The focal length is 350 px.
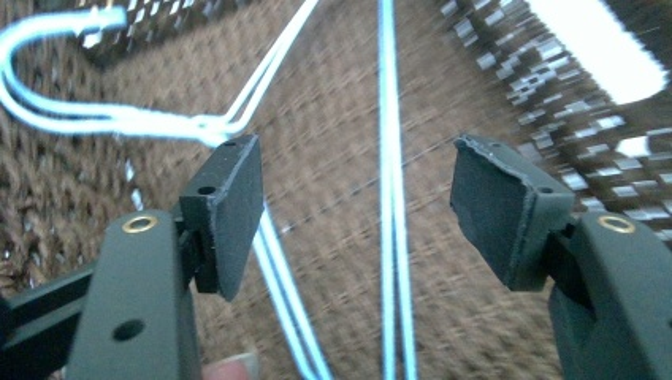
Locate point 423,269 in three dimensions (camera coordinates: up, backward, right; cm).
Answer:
(-4.8, -20.7, 5.3)

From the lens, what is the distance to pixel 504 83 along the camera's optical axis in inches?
9.02

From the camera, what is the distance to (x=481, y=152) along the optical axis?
100 mm

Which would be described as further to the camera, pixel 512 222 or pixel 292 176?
pixel 292 176

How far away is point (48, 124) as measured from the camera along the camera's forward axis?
0.158m

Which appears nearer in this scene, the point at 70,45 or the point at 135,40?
the point at 70,45

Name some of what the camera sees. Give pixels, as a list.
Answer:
- light-blue wire hangers (389, 238)

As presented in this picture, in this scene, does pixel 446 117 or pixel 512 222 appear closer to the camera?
pixel 512 222

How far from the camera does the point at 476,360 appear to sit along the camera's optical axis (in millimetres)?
193

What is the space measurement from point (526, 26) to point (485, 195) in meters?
0.150

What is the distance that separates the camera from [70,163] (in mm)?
159

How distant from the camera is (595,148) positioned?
0.187 metres

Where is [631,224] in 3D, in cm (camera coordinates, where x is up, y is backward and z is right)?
(-0.7, -7.2, 6.3)

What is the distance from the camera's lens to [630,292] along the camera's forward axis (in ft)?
0.184

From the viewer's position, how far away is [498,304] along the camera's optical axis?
0.201 m

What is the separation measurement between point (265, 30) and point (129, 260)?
0.230 metres

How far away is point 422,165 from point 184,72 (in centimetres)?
17.9

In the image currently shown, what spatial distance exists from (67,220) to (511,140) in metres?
0.247
